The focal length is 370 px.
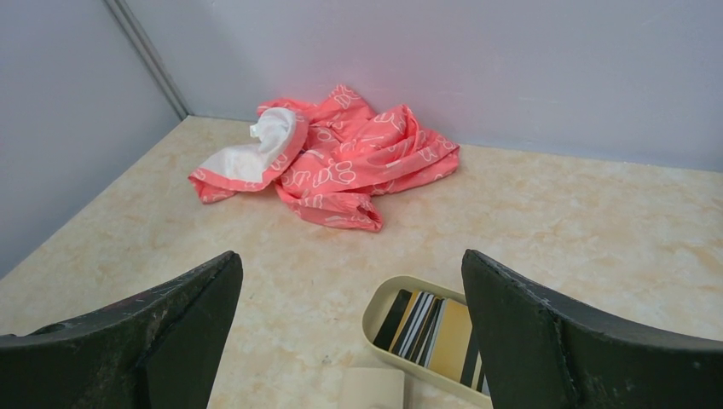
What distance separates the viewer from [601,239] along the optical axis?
0.486m

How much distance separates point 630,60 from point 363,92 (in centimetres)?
41.7

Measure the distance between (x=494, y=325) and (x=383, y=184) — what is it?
1.580 feet

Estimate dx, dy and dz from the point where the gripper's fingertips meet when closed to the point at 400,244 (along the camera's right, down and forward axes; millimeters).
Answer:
(61, 34, 397)

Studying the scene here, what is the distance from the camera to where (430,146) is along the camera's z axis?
0.610 meters

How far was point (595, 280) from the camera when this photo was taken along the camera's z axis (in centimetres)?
45.1

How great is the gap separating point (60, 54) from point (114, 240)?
40.1 centimetres

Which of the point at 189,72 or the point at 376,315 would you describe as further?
the point at 189,72

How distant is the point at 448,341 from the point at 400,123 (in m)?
0.348

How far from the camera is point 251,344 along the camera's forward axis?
1.583ft

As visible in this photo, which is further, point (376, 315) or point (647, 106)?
point (647, 106)

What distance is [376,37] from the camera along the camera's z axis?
61.2cm

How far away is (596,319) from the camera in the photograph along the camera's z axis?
82 mm

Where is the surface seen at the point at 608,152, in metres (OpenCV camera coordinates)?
(0.391, -0.087, 0.579)

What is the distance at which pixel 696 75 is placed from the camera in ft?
1.514

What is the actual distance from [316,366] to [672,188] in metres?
0.550

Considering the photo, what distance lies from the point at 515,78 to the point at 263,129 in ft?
1.449

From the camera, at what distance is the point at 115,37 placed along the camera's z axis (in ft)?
2.680

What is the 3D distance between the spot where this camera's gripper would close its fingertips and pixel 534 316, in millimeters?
75

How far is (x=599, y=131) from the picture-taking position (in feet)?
1.847

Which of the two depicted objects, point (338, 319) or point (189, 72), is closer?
point (338, 319)

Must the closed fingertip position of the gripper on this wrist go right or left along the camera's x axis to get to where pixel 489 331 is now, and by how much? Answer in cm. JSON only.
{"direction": "right", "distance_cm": 4.5}

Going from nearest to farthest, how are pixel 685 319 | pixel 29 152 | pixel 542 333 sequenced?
1. pixel 542 333
2. pixel 685 319
3. pixel 29 152

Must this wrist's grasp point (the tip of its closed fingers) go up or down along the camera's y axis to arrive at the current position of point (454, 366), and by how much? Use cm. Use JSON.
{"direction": "down", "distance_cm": 14.8}

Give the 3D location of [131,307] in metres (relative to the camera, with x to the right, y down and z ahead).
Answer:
(-0.054, 0.024, 0.086)

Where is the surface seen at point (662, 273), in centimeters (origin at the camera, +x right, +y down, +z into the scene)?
(36.3, 8.1, 44.0)

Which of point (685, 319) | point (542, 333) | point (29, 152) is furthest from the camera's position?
point (29, 152)
